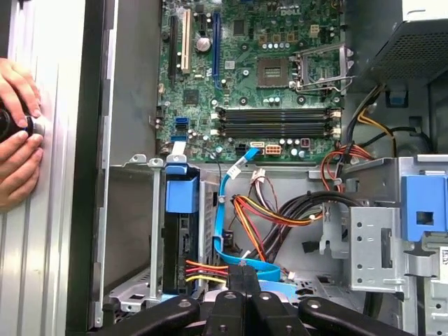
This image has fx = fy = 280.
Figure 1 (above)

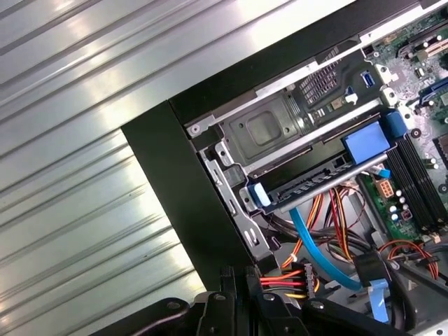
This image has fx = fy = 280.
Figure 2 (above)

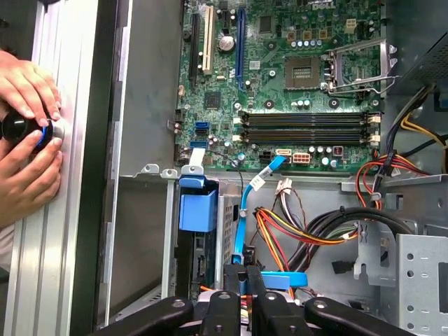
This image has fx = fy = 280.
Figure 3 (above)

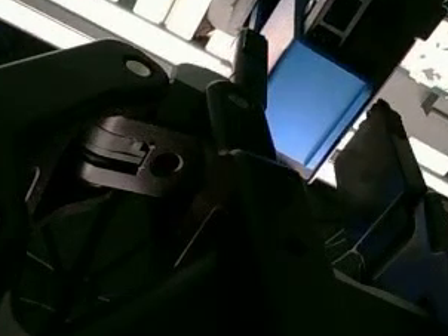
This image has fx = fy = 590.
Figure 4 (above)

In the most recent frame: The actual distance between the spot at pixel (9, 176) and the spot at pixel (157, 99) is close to 3.9 centimetres.
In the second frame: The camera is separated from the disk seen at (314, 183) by 20.2 centimetres.
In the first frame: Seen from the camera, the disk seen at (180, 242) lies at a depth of 23.2 centimetres.
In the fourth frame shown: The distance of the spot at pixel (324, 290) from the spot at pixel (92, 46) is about 6.2 centimetres.
